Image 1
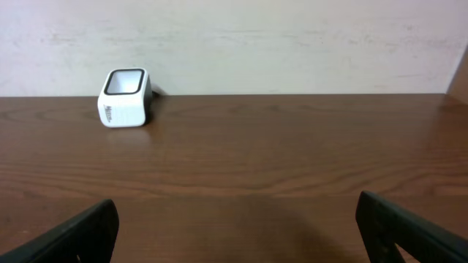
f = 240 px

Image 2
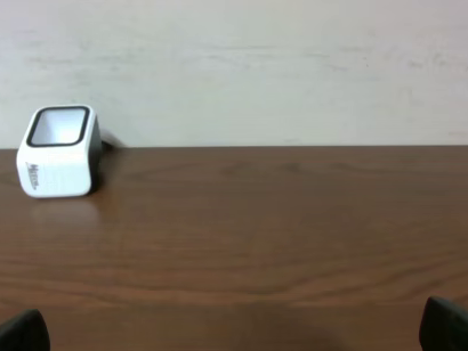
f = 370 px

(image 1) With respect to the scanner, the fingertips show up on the right side of the frame.
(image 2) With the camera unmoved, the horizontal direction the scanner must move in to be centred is right.
